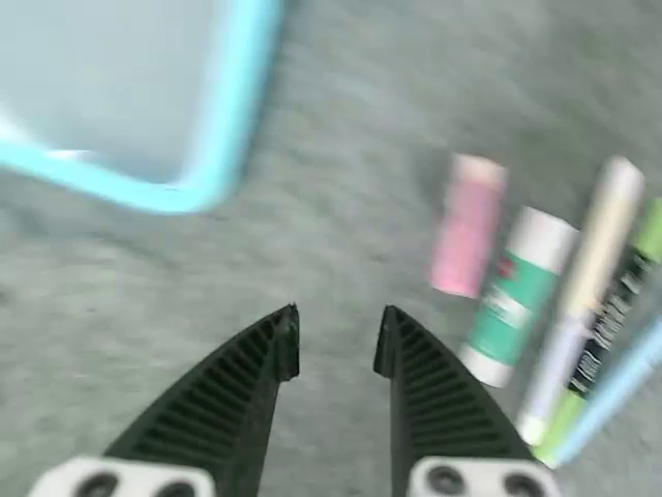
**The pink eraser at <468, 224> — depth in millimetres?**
203 millimeters

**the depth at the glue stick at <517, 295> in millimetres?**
211 millimeters

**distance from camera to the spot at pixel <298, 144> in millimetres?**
206 millimeters

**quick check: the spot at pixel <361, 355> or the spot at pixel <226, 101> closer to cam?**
the spot at pixel <226, 101>

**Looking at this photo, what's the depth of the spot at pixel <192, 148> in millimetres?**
203 millimeters

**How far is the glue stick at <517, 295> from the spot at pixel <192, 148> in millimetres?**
158 millimeters

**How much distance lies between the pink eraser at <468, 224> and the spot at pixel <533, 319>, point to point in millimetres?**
68 millimeters

